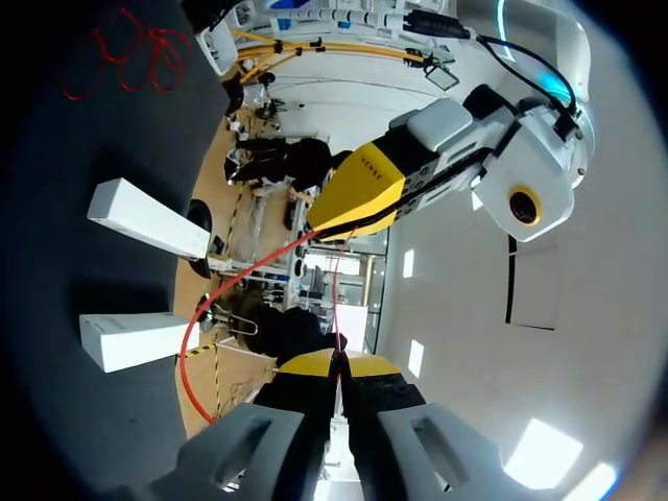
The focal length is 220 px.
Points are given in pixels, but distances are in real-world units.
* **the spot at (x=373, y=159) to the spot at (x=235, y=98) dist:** 1.76 meters
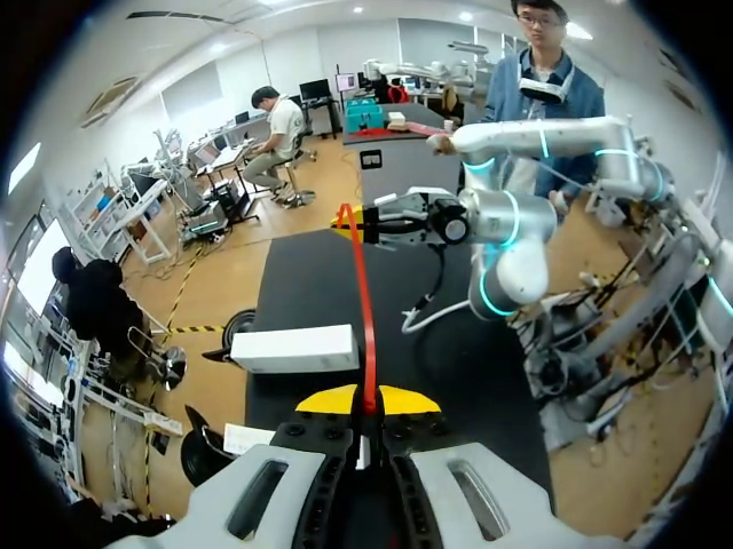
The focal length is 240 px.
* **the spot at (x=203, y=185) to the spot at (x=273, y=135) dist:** 2.91 meters
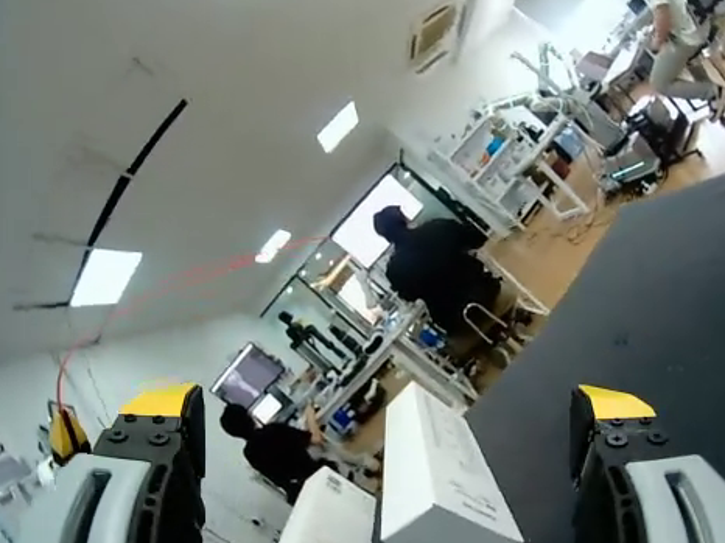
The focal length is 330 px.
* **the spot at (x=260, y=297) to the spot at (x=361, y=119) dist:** 3.66 meters
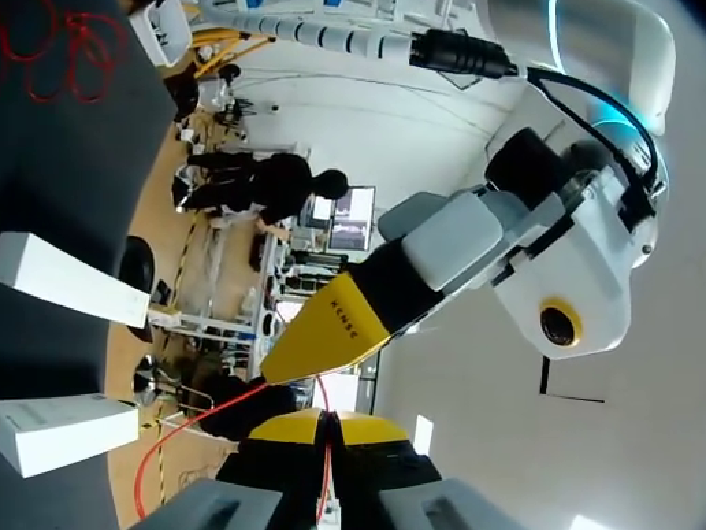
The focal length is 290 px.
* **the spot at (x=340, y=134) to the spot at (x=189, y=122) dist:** 1.64 meters
